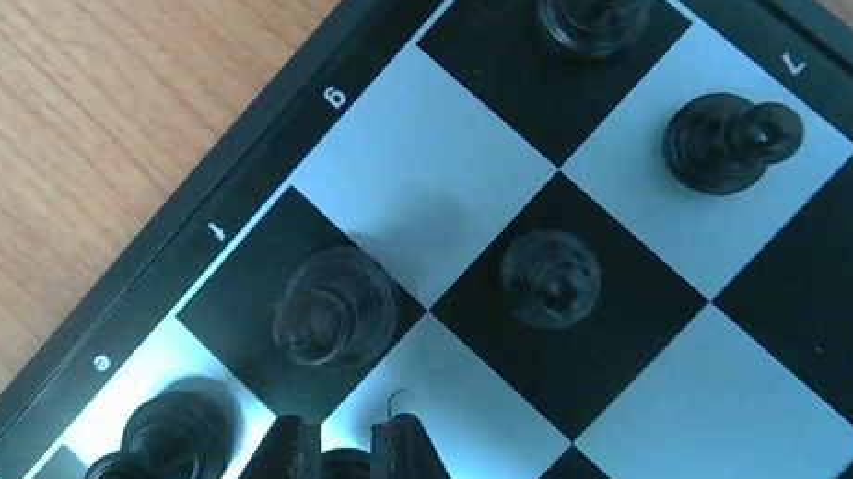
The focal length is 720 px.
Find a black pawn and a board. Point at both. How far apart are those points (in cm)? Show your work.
Black pawn: at (723, 139), depth: about 9.9 cm
Board: at (691, 465), depth: about 11.4 cm
Difference in the image plane: about 5.1 cm
Depth difference = 11.4 - 9.9 = 1.5 cm
Distance = sqrt(difference in the image plane^2 + depth difference^2) = sqrt(5.1^2 + 1.5^2) = 5.3 cm
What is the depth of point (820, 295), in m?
0.11
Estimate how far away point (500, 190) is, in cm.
11.9
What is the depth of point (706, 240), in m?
0.11
